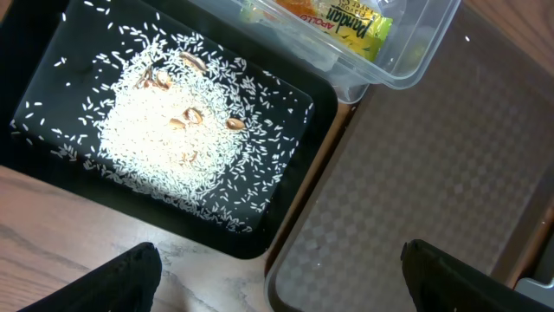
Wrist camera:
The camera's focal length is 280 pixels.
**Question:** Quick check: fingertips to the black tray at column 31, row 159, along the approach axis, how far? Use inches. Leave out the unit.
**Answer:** 6.1

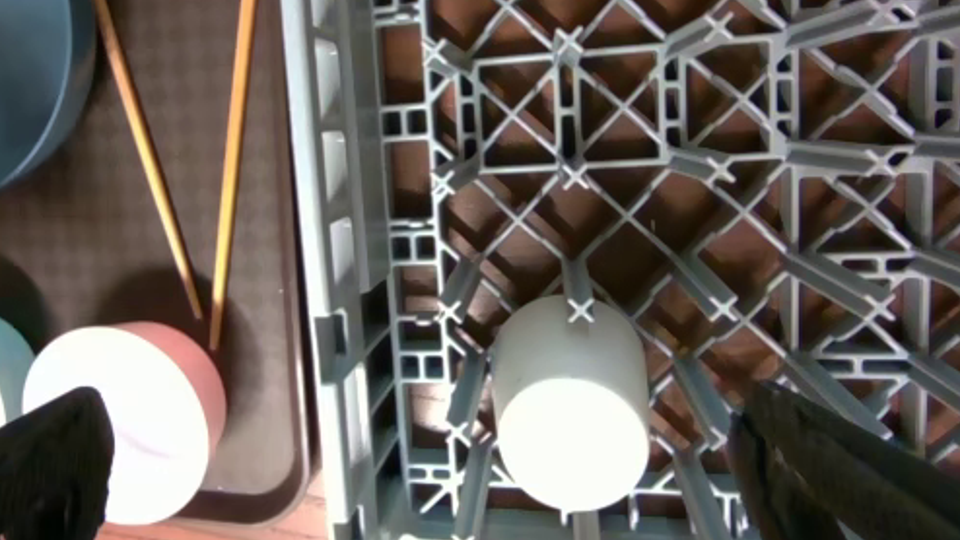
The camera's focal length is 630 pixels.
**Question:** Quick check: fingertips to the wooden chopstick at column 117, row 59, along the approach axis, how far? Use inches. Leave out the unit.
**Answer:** 12.1

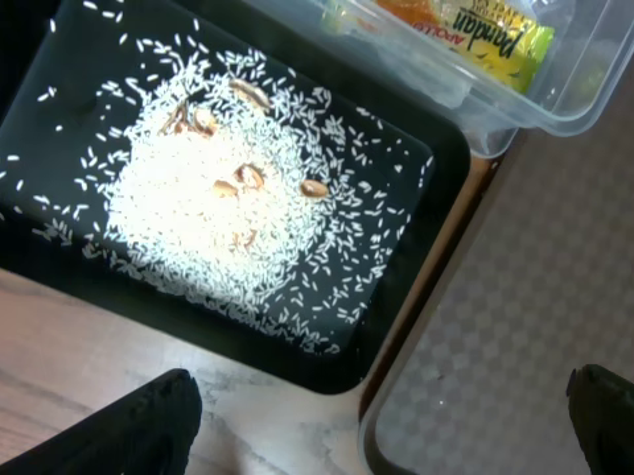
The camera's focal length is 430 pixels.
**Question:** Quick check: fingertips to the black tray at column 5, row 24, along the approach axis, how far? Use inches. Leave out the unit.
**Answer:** 7.4

